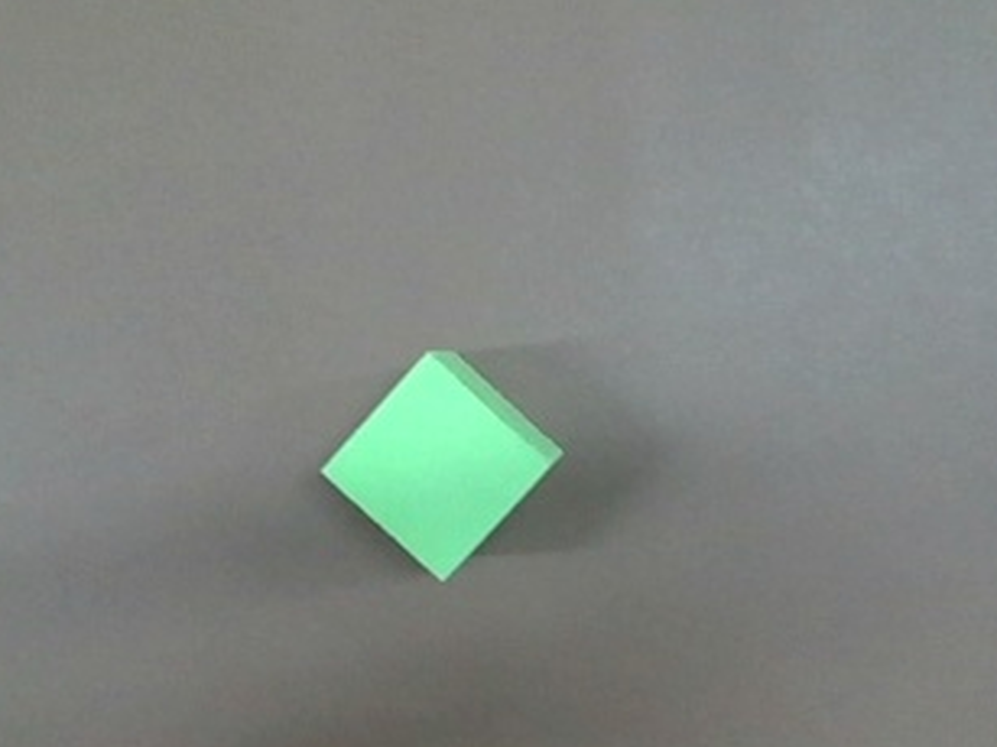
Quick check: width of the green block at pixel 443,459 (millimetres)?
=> 60 millimetres
